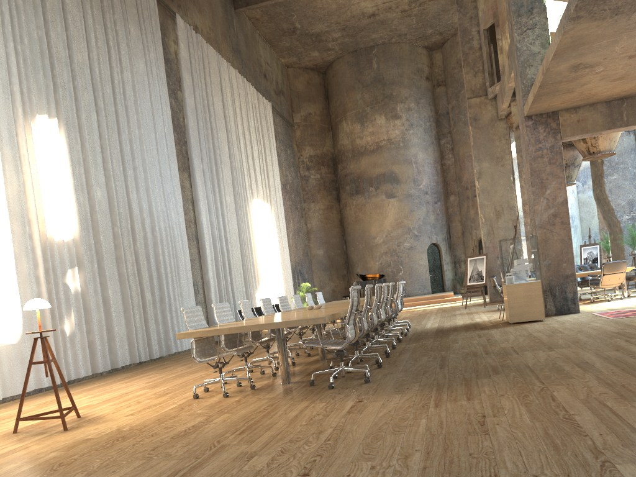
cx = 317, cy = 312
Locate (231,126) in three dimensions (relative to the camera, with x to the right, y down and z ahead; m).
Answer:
(-2.71, -5.81, 17.05)

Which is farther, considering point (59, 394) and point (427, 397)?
point (59, 394)

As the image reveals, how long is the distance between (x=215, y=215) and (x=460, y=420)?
489 inches

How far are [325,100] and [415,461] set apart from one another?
84.9ft

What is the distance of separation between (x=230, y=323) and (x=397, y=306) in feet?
16.8

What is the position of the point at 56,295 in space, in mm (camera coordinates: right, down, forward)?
(-4203, -273, 8784)

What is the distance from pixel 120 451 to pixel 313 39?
22561 millimetres

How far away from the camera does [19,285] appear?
8.07 m

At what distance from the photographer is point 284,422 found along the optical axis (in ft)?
14.3

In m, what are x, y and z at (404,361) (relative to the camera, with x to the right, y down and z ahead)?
(1.09, 0.62, 6.89)

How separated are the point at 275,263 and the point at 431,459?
17208 mm

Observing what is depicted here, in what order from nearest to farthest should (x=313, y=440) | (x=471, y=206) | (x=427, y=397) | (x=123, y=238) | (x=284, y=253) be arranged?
(x=313, y=440) → (x=427, y=397) → (x=123, y=238) → (x=284, y=253) → (x=471, y=206)

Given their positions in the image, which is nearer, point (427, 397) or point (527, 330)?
point (427, 397)

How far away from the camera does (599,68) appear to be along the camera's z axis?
8.30 meters

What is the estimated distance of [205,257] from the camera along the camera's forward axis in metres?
14.3

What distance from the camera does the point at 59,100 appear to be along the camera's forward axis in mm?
9343

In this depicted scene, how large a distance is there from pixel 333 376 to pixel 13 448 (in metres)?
2.97

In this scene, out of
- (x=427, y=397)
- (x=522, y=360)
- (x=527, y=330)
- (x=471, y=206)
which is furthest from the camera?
(x=471, y=206)

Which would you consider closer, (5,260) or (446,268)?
(5,260)

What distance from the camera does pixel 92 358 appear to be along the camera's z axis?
373 inches

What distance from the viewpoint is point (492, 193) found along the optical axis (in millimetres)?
17228

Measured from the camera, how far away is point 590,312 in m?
10.4

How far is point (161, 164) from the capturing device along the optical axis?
1247 centimetres
